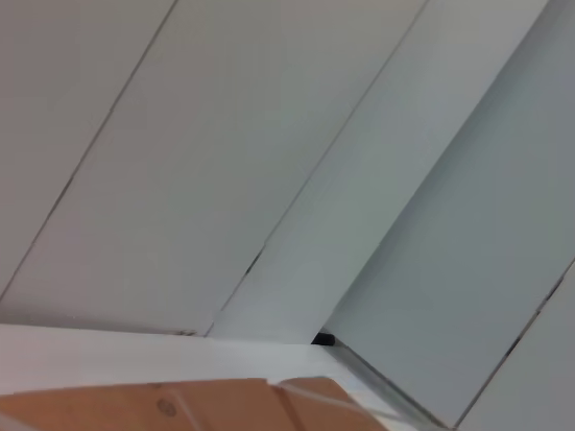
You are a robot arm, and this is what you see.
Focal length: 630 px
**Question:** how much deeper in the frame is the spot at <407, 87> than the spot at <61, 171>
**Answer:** 0.351 metres

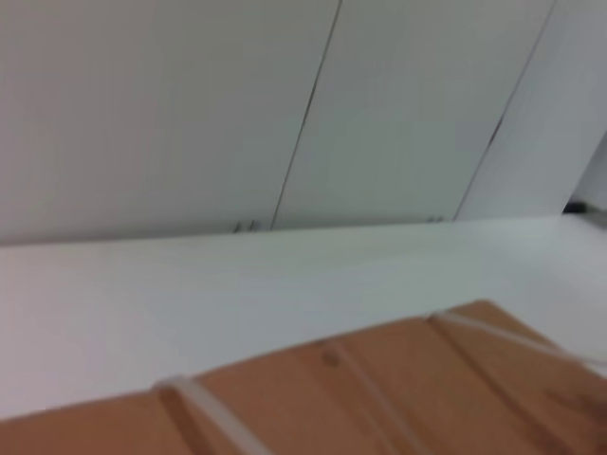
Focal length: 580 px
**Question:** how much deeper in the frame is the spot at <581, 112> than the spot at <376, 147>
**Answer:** 0.230 metres

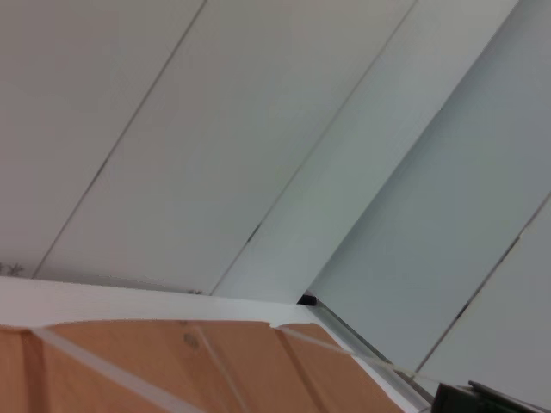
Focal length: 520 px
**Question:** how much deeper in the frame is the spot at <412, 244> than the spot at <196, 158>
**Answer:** 0.446 metres

